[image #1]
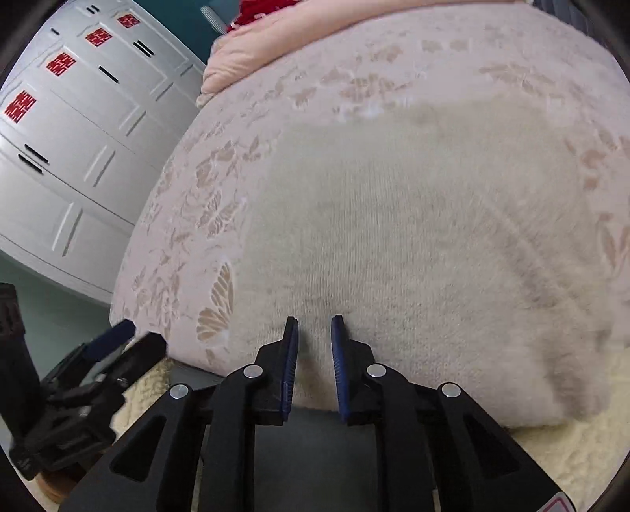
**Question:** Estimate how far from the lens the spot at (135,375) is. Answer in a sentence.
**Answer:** That's 3.8 in.

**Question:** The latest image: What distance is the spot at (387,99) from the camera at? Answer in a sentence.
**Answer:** The camera is 11.0 in from the spot at (387,99).

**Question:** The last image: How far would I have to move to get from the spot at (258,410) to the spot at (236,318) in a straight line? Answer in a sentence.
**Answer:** They're about 3.8 in apart.

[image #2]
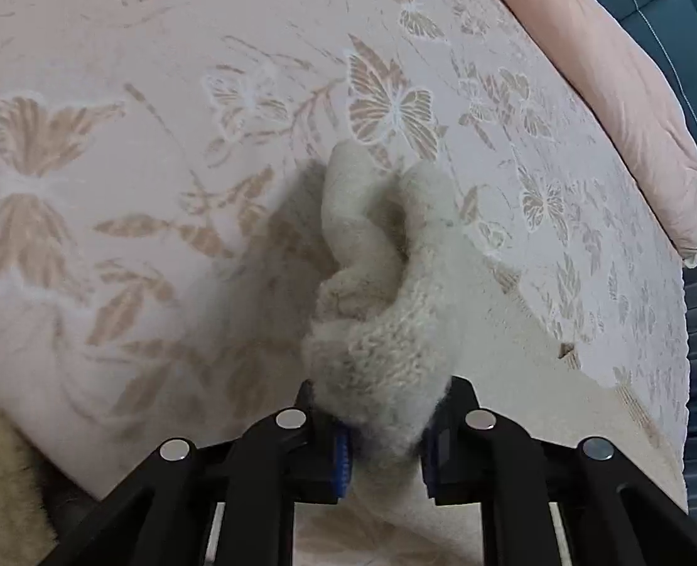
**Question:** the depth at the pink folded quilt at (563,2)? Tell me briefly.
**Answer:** 24.6 in.

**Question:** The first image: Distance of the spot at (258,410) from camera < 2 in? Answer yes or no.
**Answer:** No

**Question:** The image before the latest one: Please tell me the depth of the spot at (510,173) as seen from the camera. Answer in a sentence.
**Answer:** That's 4.2 in.

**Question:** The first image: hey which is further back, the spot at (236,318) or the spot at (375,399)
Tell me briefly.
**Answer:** The spot at (236,318), I'd say.

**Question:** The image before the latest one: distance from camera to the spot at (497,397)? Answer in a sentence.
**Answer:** It's roughly 3.0 in from the lens.

